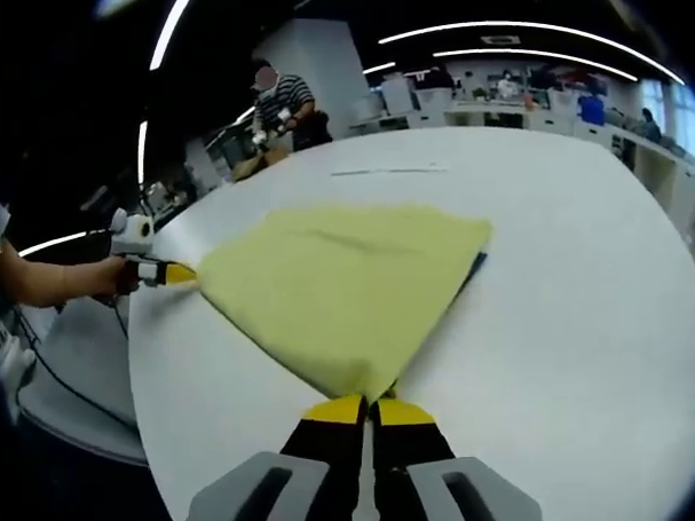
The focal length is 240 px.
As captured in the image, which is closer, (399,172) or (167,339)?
(167,339)

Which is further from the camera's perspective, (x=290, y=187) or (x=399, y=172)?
(x=290, y=187)

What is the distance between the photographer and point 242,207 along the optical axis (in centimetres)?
62.6

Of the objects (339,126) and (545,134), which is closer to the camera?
(545,134)

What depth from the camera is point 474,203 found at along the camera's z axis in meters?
0.27

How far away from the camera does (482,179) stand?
1.065 feet

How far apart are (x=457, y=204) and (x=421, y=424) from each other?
0.886 ft

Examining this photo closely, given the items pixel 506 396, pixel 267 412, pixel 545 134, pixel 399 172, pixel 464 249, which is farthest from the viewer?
pixel 545 134

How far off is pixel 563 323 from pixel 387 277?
0.14m

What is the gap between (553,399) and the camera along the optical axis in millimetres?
82

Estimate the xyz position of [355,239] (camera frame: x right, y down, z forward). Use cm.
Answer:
(0.8, -2.2, 25.6)

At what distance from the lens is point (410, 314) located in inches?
6.09

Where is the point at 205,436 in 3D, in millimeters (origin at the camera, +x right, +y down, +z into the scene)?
(-113, 131, 126)

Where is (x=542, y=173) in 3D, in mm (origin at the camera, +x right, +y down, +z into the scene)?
(328, -161, 299)

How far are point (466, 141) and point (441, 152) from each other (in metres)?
0.14

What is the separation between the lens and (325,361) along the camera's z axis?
5.76 inches

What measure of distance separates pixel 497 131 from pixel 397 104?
6.139ft

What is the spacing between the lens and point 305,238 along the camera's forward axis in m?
0.30

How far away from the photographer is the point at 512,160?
369 millimetres

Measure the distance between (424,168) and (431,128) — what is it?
55.5 cm

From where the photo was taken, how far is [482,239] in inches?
7.83

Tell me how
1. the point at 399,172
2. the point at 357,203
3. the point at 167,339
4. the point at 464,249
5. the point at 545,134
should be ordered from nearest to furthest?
the point at 464,249 < the point at 167,339 < the point at 357,203 < the point at 399,172 < the point at 545,134

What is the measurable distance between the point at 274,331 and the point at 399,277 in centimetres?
11.1
